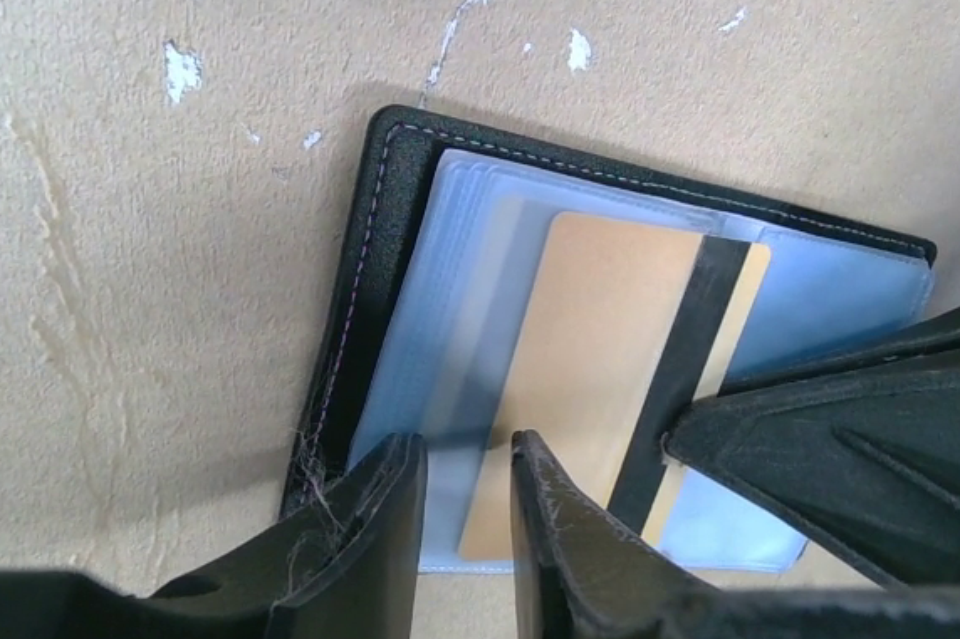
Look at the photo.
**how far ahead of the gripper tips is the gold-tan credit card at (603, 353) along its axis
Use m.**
0.021 metres

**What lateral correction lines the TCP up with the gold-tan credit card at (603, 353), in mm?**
right: 30 millimetres

